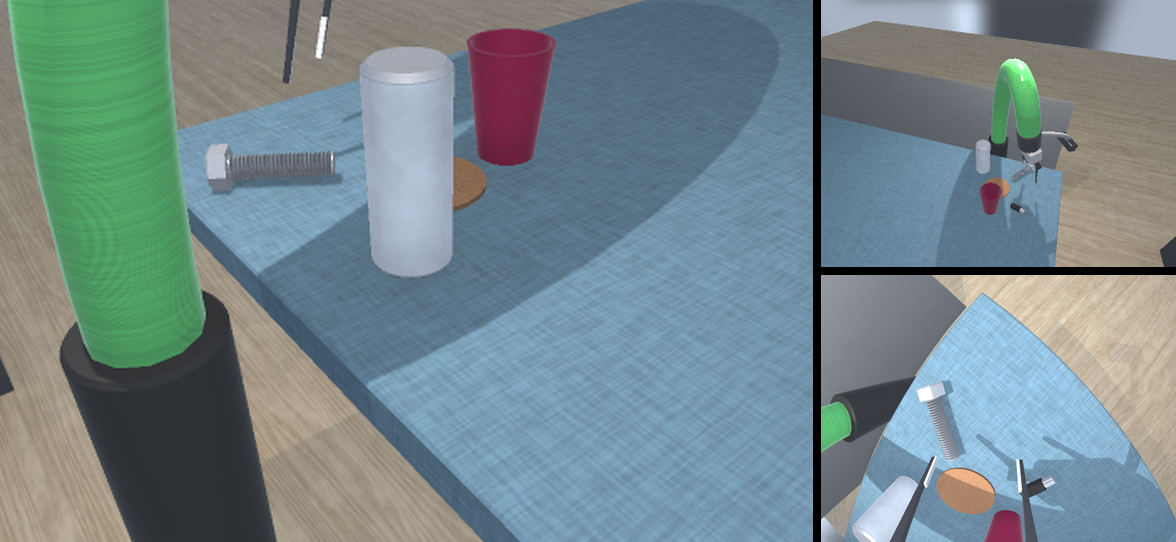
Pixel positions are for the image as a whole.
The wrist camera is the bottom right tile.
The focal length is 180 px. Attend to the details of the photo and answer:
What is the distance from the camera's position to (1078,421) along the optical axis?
210 mm

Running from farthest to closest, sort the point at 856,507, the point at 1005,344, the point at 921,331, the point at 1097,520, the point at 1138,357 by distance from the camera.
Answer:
the point at 1138,357, the point at 921,331, the point at 856,507, the point at 1097,520, the point at 1005,344

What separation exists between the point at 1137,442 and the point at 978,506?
1.237 meters

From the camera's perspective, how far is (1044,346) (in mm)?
193

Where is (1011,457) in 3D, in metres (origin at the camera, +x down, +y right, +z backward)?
(0.064, 0.017, -0.232)

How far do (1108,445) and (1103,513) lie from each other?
0.462 ft

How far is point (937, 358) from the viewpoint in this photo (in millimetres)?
211

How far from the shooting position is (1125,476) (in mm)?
221

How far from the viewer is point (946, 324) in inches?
35.43

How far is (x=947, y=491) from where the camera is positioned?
25.6 cm

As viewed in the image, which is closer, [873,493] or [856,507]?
[873,493]

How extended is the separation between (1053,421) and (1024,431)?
0.125 ft

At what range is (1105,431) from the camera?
208 mm

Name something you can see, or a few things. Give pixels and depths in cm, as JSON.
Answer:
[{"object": "can", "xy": [885, 512], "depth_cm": 18.1}, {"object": "plug", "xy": [1040, 485], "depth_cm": 22.3}, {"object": "bolt", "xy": [940, 418], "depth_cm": 20.5}, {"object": "coaster", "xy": [966, 491], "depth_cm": 25.1}, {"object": "cup", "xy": [1005, 528], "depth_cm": 21.7}]

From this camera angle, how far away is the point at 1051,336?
2.981 ft

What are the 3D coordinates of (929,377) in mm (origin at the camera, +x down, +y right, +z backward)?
(-40, -89, -218)

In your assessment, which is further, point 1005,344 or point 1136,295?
point 1136,295

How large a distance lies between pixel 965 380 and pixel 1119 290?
3.842 feet
